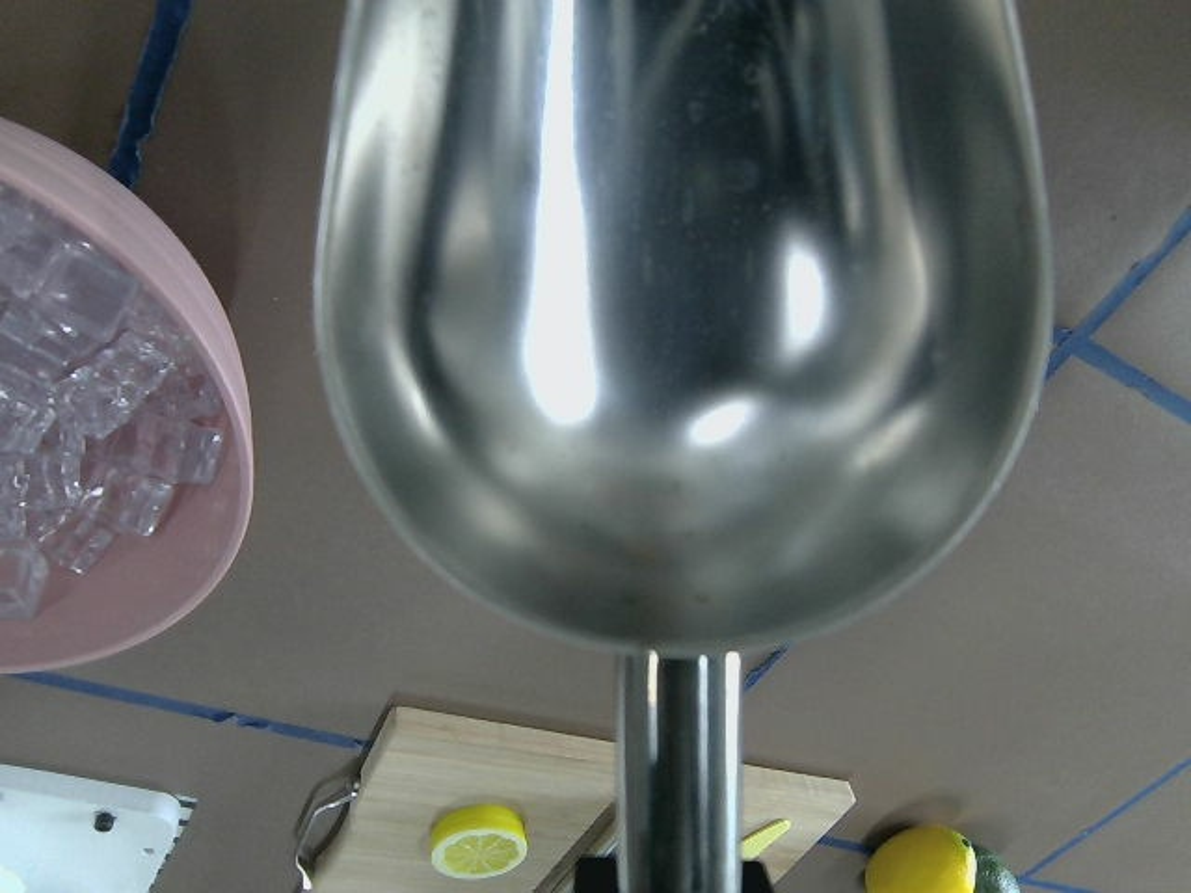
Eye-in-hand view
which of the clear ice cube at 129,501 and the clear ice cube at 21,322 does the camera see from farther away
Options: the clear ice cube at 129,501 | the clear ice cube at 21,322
the clear ice cube at 129,501
